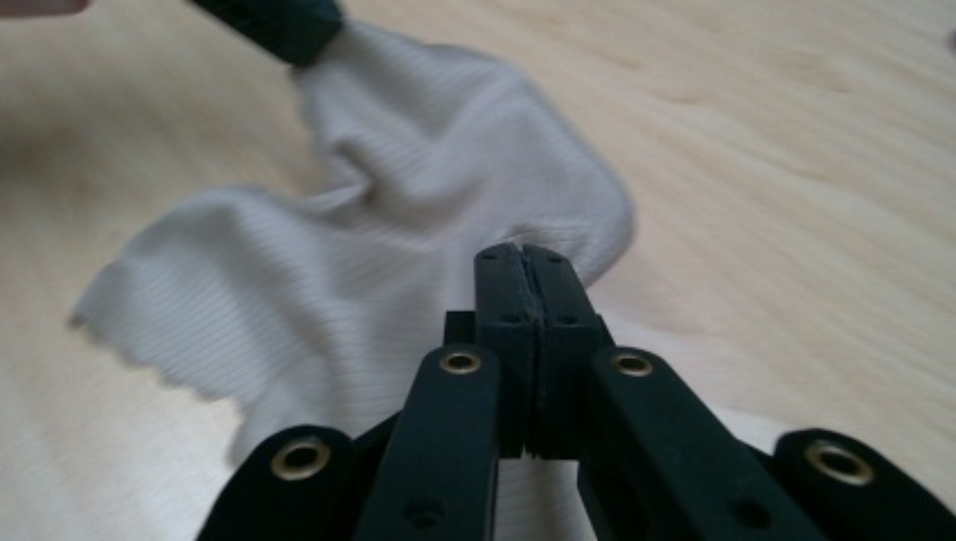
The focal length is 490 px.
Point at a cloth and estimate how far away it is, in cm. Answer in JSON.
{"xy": [276, 296], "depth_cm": 15.4}
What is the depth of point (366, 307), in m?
0.153
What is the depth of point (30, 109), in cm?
21.2
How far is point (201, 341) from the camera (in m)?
0.154
